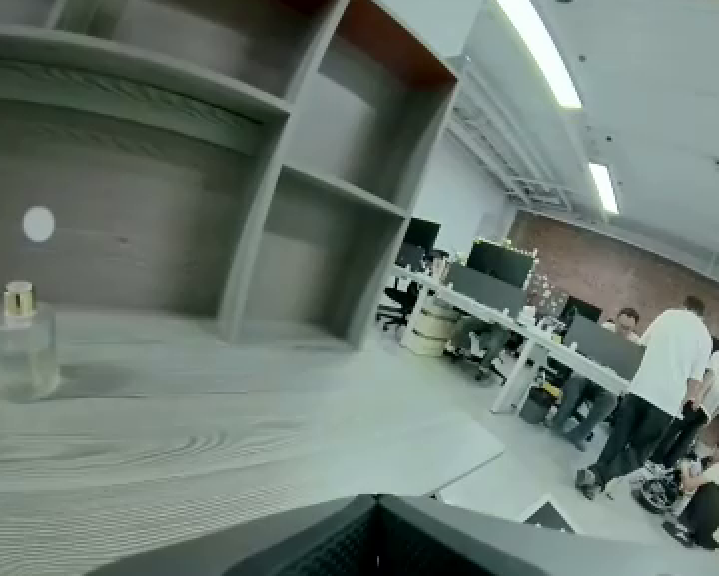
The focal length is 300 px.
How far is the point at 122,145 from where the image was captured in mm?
362

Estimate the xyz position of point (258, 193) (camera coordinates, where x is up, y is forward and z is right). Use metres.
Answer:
(0.132, 0.406, -0.136)

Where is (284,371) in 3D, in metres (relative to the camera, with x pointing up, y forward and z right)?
(-0.115, 0.410, -0.108)

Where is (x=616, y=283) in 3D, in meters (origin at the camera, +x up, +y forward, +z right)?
(0.244, 3.800, 3.891)

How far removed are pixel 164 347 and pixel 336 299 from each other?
365 millimetres

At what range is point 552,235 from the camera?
15.111ft

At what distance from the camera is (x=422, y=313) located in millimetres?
3075

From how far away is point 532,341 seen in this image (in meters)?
2.074

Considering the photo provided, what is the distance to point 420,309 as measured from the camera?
308.8 cm

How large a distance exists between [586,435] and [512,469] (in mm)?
1215

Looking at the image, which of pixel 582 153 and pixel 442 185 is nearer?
pixel 582 153

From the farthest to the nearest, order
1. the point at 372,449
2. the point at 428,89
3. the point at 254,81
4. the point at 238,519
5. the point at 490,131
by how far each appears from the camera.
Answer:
the point at 490,131
the point at 428,89
the point at 254,81
the point at 372,449
the point at 238,519

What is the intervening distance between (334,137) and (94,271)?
458mm

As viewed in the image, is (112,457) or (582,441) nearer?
(112,457)

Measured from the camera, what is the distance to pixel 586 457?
1.933 m

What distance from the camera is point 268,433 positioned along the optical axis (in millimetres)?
276

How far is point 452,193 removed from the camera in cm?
434.7

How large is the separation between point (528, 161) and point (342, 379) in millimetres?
4354

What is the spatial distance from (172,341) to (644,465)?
7.799 ft

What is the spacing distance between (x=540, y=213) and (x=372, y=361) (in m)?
5.433

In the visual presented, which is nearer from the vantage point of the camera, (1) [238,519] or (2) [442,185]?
(1) [238,519]

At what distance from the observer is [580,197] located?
397.5 centimetres

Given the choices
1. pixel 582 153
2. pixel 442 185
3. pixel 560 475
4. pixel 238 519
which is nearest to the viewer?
pixel 238 519
